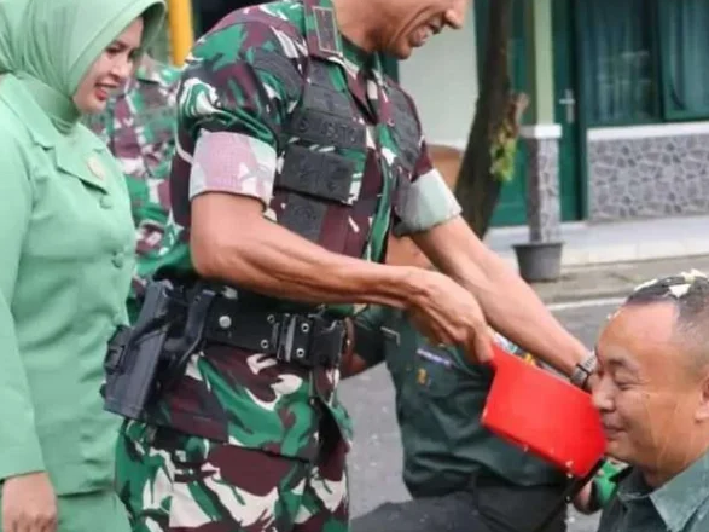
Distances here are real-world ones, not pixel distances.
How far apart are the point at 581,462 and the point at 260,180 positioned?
686 mm

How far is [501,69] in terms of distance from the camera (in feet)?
38.1

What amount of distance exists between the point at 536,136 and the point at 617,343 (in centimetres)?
1104

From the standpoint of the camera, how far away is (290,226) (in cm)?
265

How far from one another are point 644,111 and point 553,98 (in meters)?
1.30

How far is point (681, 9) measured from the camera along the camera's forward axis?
49.1 ft

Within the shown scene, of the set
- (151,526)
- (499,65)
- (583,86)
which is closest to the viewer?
(151,526)

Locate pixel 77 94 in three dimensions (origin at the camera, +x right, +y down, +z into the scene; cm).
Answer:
(-52, -32, 308)

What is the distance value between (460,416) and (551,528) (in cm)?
34

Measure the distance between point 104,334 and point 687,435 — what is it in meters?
1.29

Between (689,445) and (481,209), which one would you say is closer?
(689,445)

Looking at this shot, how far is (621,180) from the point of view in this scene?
14.7 m

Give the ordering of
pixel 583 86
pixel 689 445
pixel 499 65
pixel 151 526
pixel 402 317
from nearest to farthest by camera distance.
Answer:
pixel 689 445 < pixel 151 526 < pixel 402 317 < pixel 499 65 < pixel 583 86

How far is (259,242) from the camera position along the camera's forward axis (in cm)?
252

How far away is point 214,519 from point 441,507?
39.8 inches

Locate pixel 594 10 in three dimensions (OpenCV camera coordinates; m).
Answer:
(2.20, -2.34, 14.63)

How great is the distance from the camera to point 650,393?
7.49 feet

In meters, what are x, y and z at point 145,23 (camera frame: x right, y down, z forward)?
(-0.41, -0.47, 3.16)

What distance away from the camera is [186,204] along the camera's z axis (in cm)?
268

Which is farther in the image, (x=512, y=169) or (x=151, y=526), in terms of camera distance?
(x=512, y=169)

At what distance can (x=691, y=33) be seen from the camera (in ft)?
49.4

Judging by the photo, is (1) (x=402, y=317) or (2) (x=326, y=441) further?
(1) (x=402, y=317)

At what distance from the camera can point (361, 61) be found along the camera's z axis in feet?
9.10
